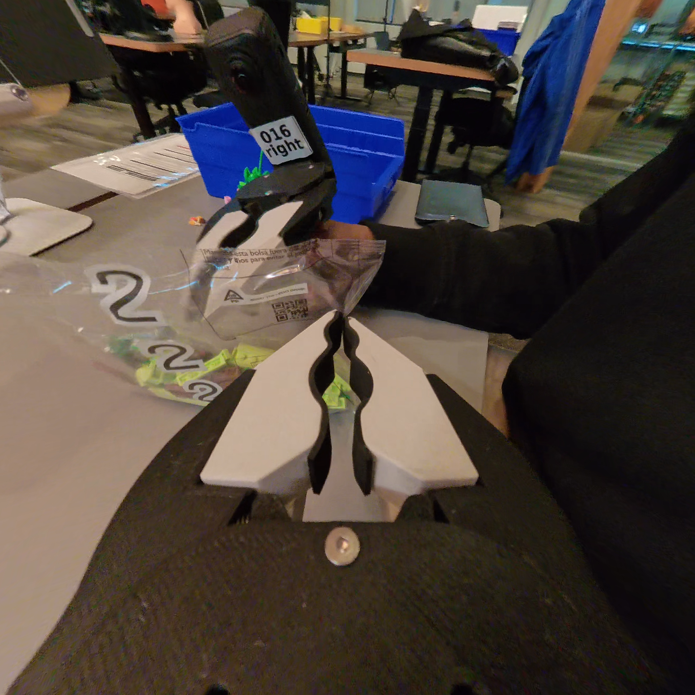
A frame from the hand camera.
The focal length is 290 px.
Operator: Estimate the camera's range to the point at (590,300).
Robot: Approx. 21.9 centimetres.
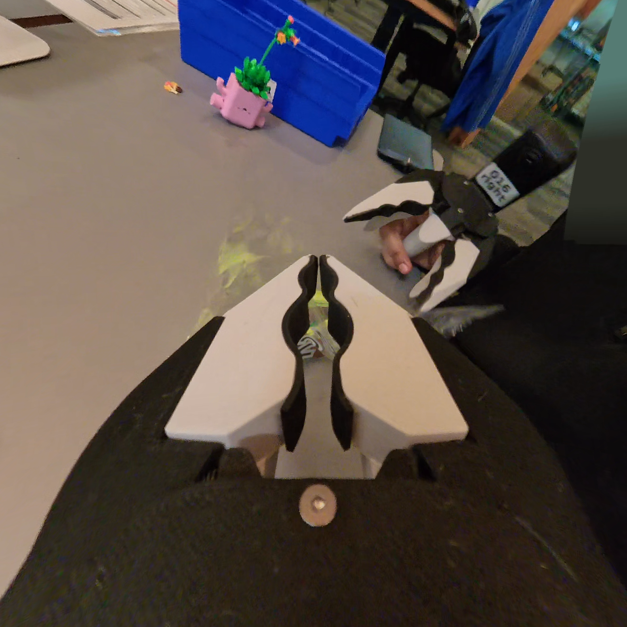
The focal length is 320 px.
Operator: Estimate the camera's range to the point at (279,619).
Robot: Approx. 4.3 centimetres.
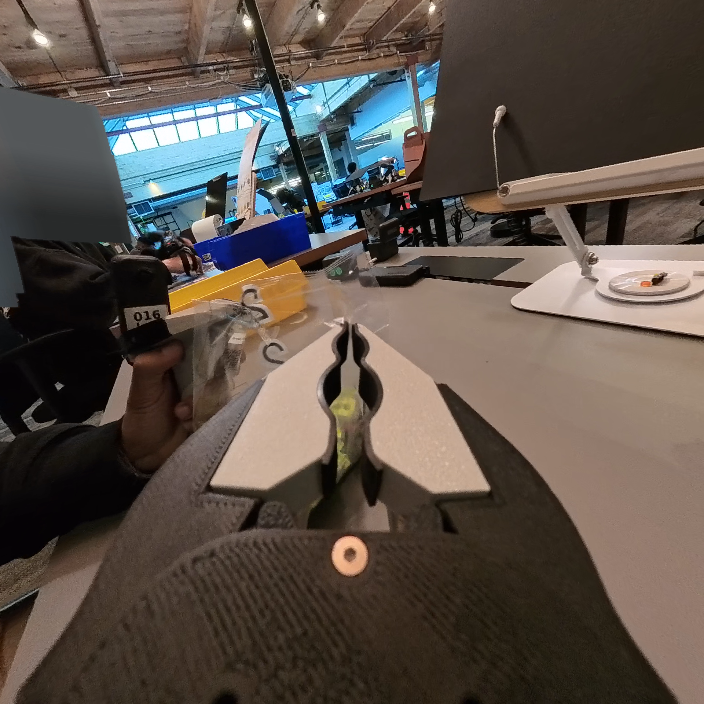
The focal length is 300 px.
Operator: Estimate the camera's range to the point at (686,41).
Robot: Approx. 20.1 centimetres.
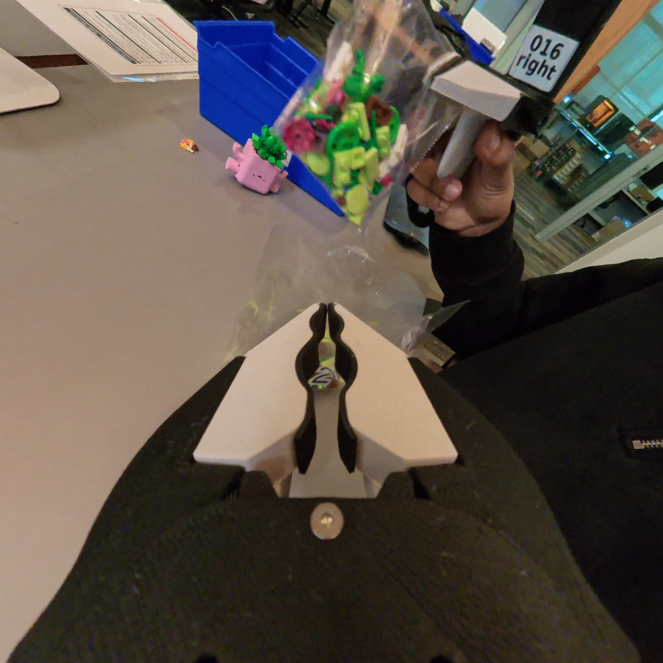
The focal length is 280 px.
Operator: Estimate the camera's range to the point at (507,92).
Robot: Approx. 16.1 centimetres.
